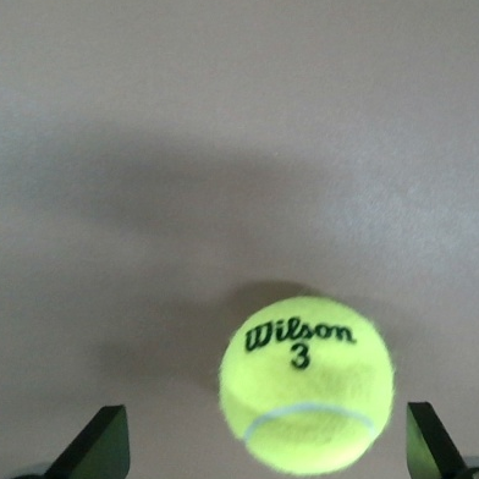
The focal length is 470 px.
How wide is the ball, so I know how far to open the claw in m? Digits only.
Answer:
0.064
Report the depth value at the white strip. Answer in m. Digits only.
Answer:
0.158
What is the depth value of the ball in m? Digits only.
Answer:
0.162
